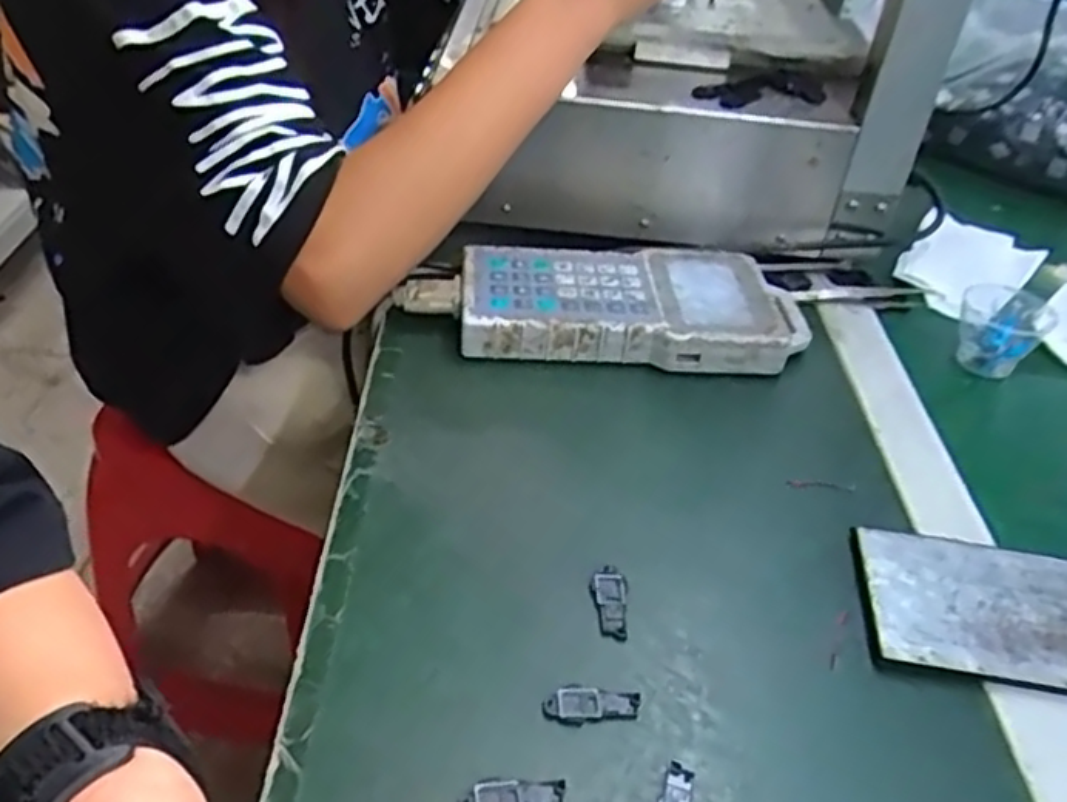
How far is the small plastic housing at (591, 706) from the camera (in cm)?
37.3
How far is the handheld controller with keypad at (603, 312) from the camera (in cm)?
59.9
